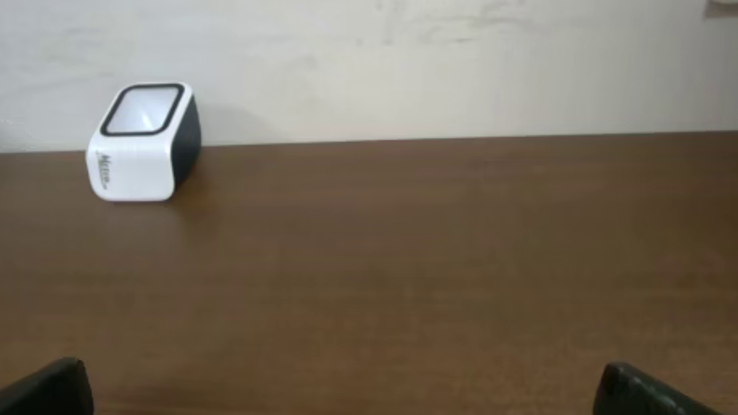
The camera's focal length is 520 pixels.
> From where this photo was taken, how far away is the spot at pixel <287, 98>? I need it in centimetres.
60.7
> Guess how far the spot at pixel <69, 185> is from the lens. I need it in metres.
0.564
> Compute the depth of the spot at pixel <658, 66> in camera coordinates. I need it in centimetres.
57.6
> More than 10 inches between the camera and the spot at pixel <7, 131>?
Yep
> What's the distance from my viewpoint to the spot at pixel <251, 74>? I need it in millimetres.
595
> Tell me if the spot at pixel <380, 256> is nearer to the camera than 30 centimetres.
Nope
